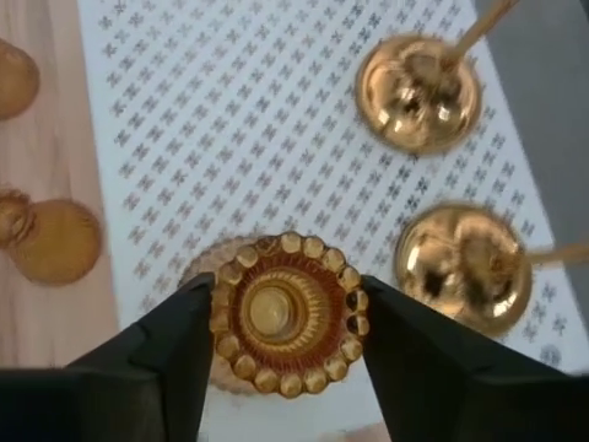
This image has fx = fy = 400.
### How far must the fingertips go to be at the amber holder @ 285,312?
1.1 cm

